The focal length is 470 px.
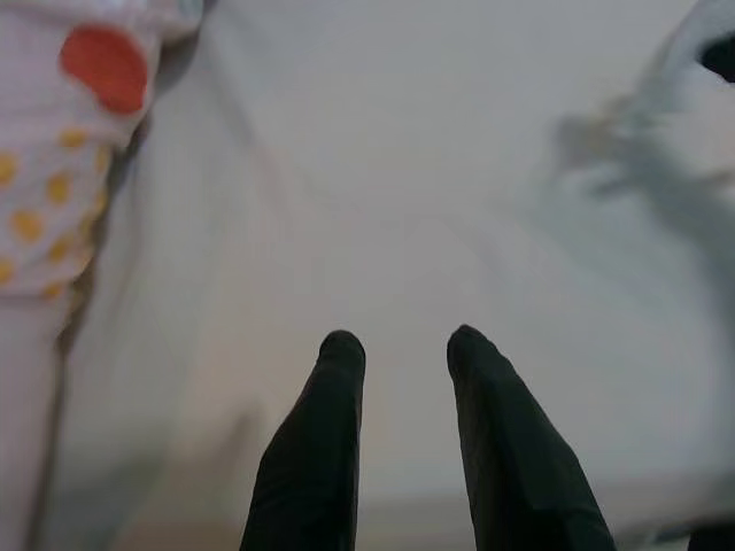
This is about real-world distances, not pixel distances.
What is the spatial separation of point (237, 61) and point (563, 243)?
0.897 feet

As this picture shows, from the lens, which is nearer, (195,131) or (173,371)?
(173,371)

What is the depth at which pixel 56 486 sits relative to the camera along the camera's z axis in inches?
8.01

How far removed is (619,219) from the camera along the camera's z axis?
294mm

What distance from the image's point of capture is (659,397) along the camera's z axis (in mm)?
239

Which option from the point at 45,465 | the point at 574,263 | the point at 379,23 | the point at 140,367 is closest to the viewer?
the point at 45,465

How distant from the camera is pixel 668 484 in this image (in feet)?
0.736

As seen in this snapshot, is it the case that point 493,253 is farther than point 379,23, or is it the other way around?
point 379,23

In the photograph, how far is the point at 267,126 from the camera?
32.4 cm

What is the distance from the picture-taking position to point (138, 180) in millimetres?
293

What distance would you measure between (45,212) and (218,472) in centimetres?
13.5

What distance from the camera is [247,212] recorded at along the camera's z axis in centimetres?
28.6

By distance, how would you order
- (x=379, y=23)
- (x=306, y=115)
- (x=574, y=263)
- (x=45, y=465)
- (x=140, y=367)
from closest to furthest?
(x=45, y=465), (x=140, y=367), (x=574, y=263), (x=306, y=115), (x=379, y=23)

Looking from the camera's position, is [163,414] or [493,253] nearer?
[163,414]

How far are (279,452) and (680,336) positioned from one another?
10.38 inches

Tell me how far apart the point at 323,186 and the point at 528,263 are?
135 mm

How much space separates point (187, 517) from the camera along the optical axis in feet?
0.666

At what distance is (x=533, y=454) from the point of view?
0.066 m

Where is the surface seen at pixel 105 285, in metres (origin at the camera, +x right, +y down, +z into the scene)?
(-0.144, 0.006, 0.254)

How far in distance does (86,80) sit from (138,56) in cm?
4.7

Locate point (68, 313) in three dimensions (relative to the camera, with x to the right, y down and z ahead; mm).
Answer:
(-140, 19, 216)

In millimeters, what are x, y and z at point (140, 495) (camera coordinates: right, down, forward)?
(-101, 98, 206)

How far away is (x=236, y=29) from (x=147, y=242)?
0.696 feet
